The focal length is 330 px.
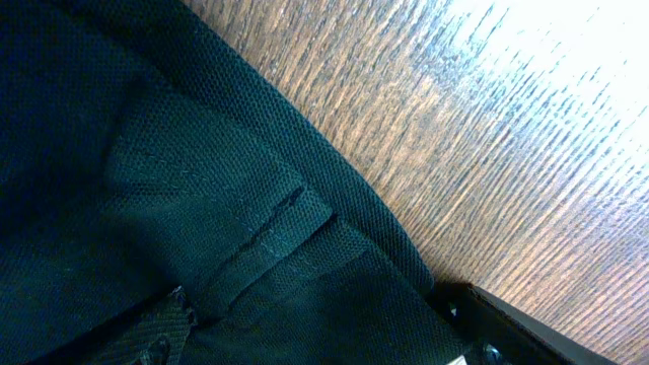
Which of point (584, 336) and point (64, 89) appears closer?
point (64, 89)

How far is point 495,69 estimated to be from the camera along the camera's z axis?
66 millimetres

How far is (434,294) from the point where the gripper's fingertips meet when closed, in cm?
3.3

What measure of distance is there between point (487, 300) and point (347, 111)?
58mm

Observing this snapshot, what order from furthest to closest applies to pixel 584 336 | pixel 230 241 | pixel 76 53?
1. pixel 584 336
2. pixel 230 241
3. pixel 76 53

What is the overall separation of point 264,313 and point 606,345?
4.39 inches

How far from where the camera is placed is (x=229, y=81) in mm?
65

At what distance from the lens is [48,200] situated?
0.08 metres

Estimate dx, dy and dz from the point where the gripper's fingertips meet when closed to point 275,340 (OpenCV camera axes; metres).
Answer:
(-0.014, 0.014, 0.007)

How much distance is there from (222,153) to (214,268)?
0.04 metres

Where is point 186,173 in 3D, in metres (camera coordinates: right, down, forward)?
(-0.030, -0.002, 0.072)

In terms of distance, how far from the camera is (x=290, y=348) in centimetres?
10.4

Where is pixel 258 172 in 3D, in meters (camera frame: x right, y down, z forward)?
(-0.014, -0.002, 0.073)

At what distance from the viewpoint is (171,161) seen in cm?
7.1

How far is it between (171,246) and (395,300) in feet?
0.20

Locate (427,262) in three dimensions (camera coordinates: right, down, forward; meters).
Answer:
(0.029, 0.022, 0.090)

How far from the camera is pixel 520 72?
0.07m

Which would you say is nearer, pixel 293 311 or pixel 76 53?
pixel 76 53

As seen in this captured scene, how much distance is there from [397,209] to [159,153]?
0.06 metres

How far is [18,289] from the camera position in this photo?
93 millimetres

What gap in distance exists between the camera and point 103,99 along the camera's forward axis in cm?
6.6

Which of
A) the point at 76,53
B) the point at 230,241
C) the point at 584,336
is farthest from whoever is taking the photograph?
the point at 584,336

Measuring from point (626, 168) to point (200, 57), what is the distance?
98mm

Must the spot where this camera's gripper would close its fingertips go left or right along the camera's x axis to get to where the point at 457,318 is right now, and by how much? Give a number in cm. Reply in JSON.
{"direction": "right", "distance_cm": 4.0}

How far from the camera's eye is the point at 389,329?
94mm
